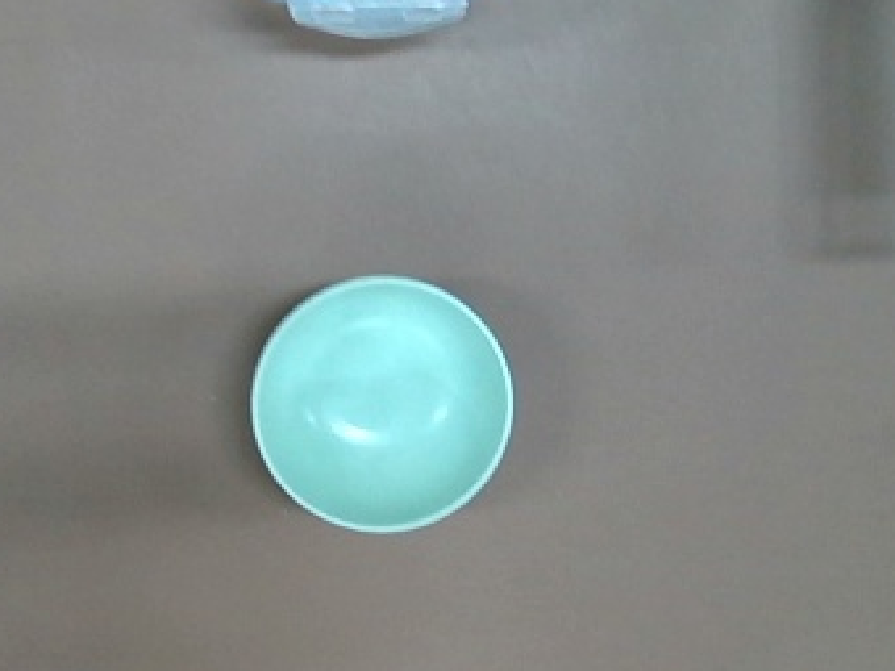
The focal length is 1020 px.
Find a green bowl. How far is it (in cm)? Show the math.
Position in the image: (383, 396)
Edges: (254, 403), (511, 403)
Span in pixels = 511 − 254 = 257 px
Real span ≈ 13.6 cm
Depth = focal length × real span ÷ span in pixels = 1020 × 13.6 ÷ 257 = 54.0 cm
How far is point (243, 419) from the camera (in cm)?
57.9
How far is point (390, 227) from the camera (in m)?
0.559
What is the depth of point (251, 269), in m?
0.563
